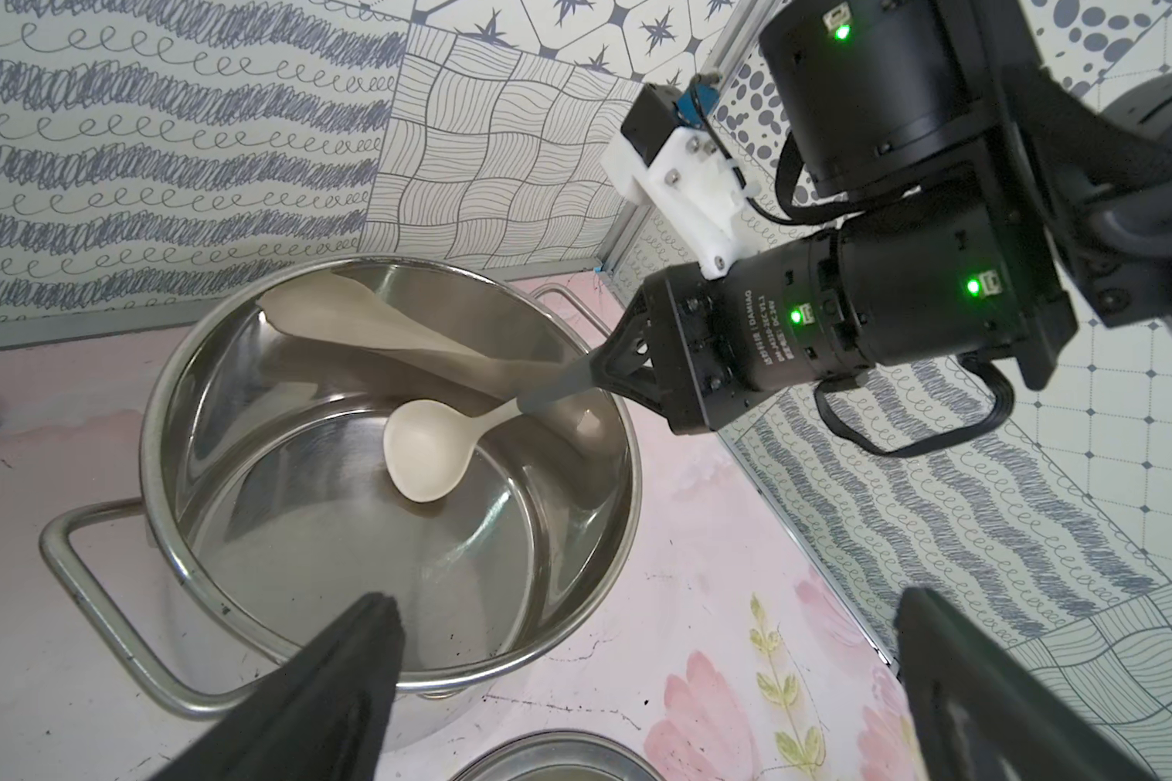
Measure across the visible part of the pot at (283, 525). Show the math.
Real span: about 22.9 cm
Edge pixels: (209, 313), (490, 685)
Span in pixels = sqrt((490 - 209)^2 + (685 - 313)^2) = 466 px
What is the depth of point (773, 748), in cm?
46.0
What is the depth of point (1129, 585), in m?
0.50
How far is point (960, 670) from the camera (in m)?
0.08
